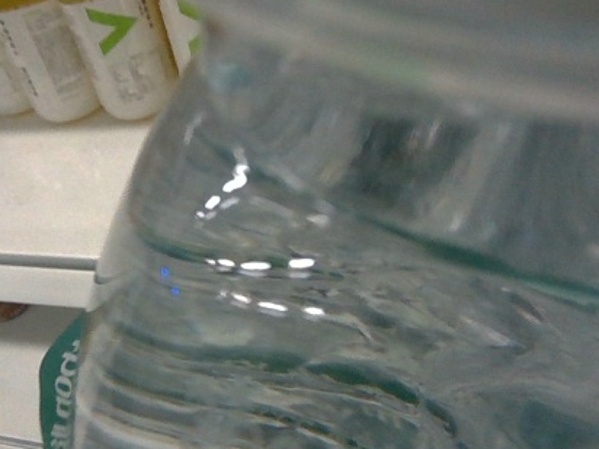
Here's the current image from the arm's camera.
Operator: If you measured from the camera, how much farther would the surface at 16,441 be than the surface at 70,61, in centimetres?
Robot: 18
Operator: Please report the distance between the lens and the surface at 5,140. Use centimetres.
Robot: 47
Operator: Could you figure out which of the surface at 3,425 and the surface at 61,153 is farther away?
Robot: surface at 3,425
